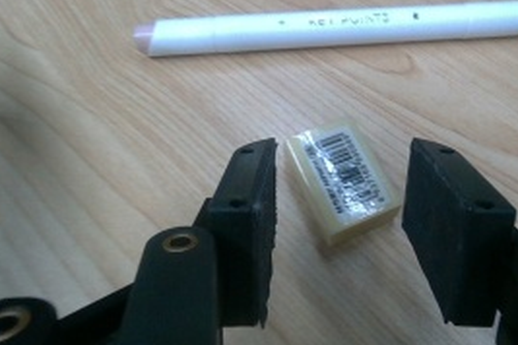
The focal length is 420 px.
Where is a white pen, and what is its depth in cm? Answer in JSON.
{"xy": [324, 28], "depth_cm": 14.9}
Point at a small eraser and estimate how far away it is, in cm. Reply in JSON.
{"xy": [354, 198], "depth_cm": 11.5}
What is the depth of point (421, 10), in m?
0.150
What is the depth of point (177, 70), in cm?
15.3
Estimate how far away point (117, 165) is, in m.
0.134
